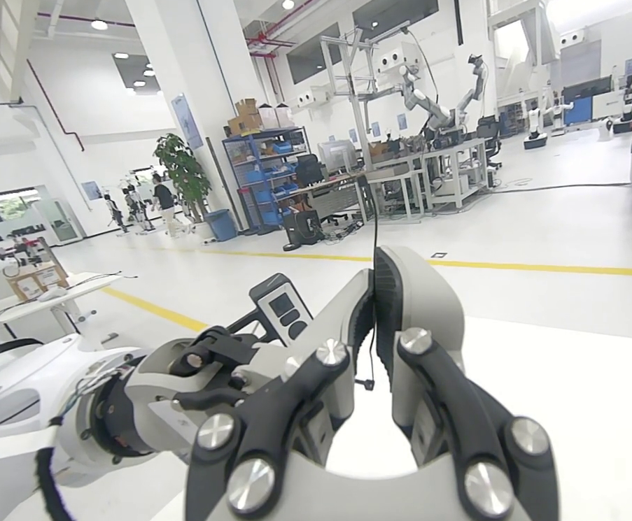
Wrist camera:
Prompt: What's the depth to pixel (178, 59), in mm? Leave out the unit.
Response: 4914

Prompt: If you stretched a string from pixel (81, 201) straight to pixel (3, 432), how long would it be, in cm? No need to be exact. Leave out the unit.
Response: 810

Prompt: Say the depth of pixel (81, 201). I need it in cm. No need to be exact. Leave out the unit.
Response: 703

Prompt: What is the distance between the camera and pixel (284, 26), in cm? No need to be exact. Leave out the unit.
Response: 662

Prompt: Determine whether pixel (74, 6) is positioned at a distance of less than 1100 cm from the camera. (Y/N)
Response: Y.

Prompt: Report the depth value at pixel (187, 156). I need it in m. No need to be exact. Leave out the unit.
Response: 5.50

